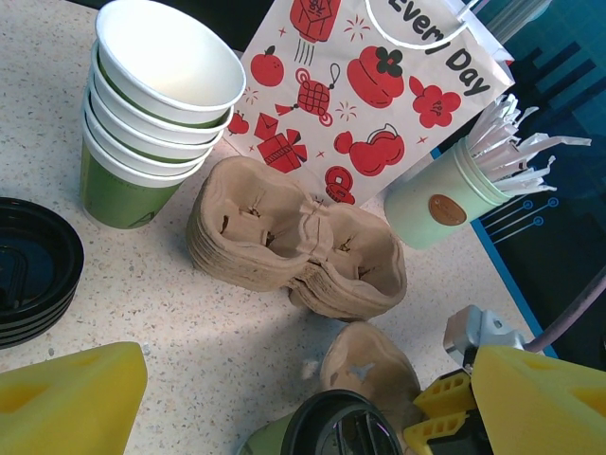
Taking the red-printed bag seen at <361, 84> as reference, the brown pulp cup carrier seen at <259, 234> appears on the left side in the photo.
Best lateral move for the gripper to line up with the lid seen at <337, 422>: right.
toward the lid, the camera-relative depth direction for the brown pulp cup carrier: closer
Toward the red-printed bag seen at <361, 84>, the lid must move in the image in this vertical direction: up.
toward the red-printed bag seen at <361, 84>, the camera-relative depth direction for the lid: farther
